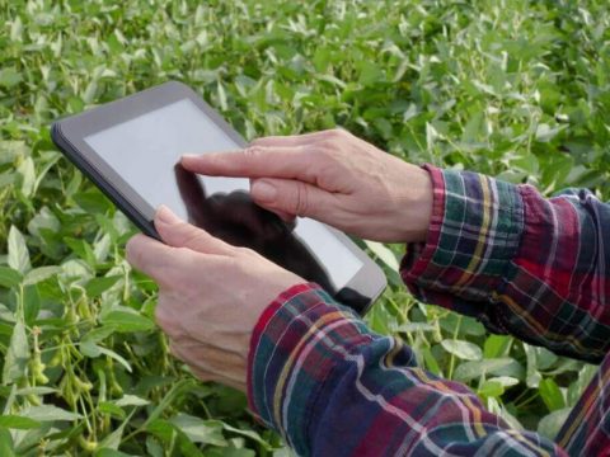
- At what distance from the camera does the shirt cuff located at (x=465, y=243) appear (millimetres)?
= 872
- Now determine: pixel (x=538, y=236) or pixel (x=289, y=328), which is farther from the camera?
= pixel (x=538, y=236)
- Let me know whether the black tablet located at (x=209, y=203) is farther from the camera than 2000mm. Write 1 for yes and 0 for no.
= 0
